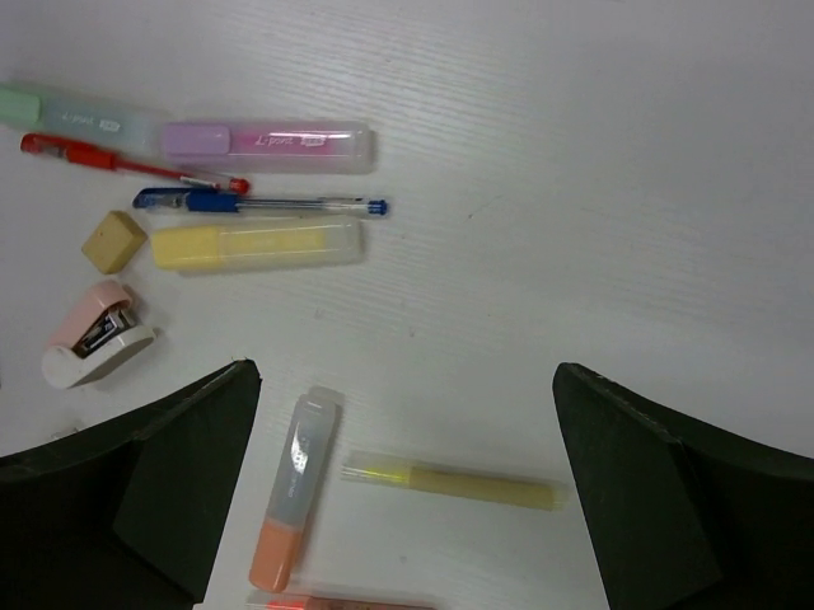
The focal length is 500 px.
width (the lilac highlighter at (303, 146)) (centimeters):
2.5
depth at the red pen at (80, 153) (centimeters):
28.7
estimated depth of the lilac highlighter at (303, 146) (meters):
0.256
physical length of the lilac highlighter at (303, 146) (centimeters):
11.5
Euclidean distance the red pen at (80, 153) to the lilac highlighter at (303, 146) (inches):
5.5
